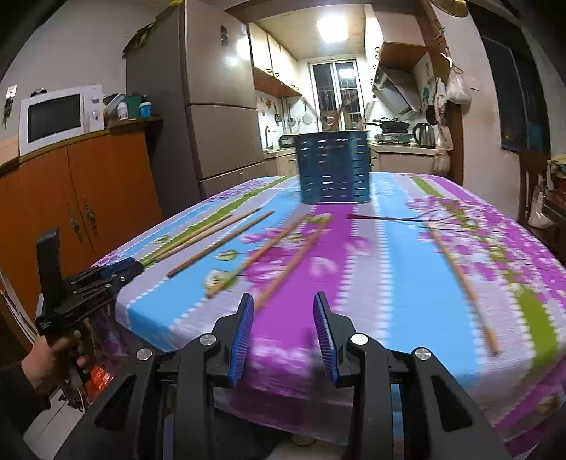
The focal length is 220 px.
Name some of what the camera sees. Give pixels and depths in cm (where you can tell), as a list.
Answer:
- blue slotted utensil holder [334, 170]: 38.5 cm
- microwave [57, 117]
- orange cabinet [88, 191]
- chopstick [294, 262]: 23.1 cm
- fridge [219, 106]: 88.3 cm

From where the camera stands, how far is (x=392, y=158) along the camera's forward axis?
1.368 metres

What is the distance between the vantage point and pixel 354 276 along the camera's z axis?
19.3 cm

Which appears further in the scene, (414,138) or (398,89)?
(398,89)

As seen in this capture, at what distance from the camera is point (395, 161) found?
136.6 cm

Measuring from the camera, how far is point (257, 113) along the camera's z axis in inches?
46.49

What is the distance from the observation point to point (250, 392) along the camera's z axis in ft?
0.446

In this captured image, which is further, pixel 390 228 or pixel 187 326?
pixel 390 228

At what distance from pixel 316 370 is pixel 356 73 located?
151.94 inches

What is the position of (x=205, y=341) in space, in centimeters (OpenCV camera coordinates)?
(-3.0, 3.9, 7.5)

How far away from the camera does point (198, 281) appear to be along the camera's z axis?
0.223 m

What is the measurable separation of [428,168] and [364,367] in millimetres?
1723

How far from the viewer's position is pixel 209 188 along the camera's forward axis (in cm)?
91.2

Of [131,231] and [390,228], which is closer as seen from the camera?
[390,228]

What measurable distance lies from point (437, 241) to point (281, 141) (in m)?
3.164

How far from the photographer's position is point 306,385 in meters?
0.113

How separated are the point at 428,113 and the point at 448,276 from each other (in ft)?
4.885

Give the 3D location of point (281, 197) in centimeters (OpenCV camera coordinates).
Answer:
(0.0, -10.3, 50.6)
